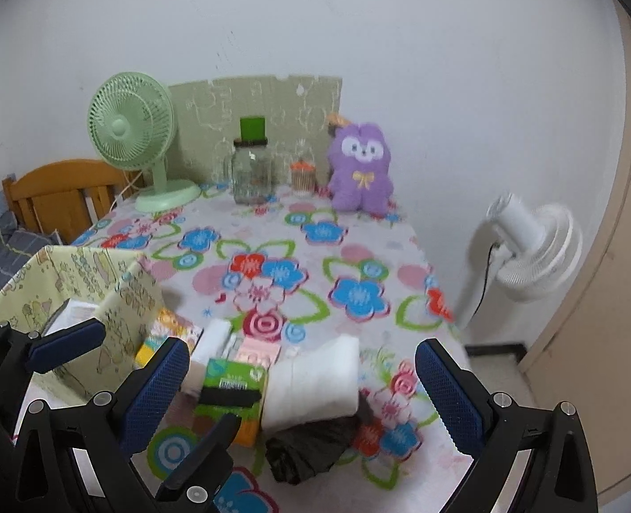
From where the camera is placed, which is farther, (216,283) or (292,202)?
(292,202)

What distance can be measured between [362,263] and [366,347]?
15.9 centimetres

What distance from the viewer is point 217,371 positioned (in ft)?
0.679

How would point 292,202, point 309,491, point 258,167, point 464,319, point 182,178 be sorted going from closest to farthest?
1. point 309,491
2. point 258,167
3. point 292,202
4. point 182,178
5. point 464,319

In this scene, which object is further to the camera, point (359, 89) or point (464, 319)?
point (464, 319)

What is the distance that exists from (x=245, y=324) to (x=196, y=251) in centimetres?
18.2

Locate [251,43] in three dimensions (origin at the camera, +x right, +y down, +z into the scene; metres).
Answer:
(-0.143, -0.504, 0.487)

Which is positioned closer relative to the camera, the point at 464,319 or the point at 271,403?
the point at 271,403

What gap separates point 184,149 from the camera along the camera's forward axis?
2.086 feet

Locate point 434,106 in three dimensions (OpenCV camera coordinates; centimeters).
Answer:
(29.4, -36.5, 55.2)

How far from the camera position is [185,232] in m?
0.463

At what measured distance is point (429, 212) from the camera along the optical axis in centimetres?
70.7

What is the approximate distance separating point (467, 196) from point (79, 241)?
0.971m

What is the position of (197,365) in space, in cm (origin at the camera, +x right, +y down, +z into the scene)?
(-10.9, 10.2, 22.5)

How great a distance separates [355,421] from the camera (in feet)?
0.621

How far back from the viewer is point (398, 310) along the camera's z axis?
33.1 cm

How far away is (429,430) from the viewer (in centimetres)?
19.9

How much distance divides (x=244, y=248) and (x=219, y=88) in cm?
43.5

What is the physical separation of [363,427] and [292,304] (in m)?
0.170

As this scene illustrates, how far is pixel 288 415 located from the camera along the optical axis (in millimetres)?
178

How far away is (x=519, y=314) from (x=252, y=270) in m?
1.146

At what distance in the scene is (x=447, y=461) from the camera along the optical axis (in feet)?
0.557

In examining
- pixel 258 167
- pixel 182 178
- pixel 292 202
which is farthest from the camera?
pixel 182 178
